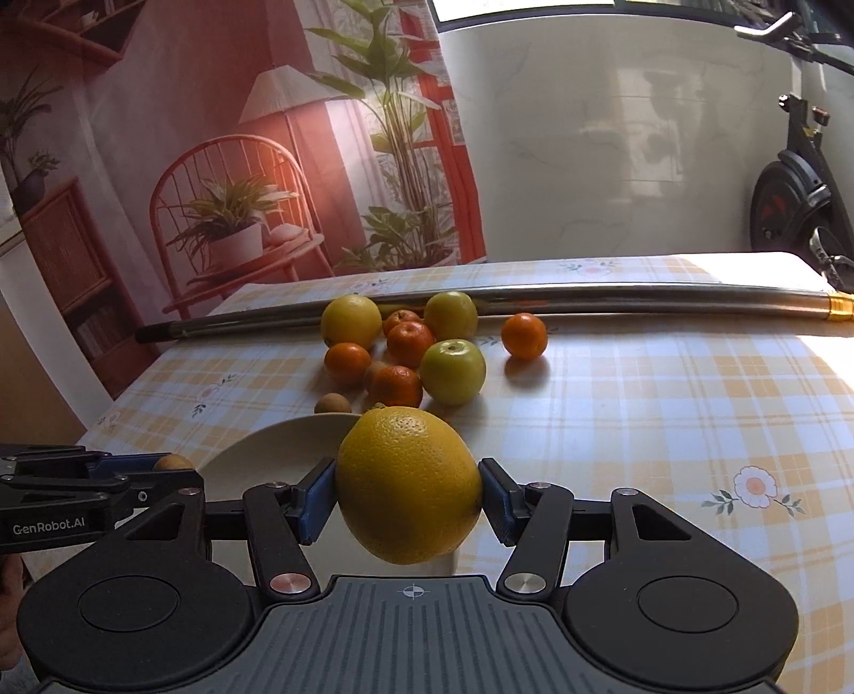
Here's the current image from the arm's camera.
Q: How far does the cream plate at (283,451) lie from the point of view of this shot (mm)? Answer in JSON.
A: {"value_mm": 270}
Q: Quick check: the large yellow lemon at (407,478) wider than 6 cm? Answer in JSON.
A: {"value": false}
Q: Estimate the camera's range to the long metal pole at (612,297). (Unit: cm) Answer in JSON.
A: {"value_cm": 31}
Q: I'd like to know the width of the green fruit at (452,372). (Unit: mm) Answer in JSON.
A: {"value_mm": 46}
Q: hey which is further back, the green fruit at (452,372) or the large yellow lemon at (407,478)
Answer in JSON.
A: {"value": "green fruit"}
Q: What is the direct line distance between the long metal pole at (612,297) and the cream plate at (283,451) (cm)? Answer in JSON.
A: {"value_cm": 30}
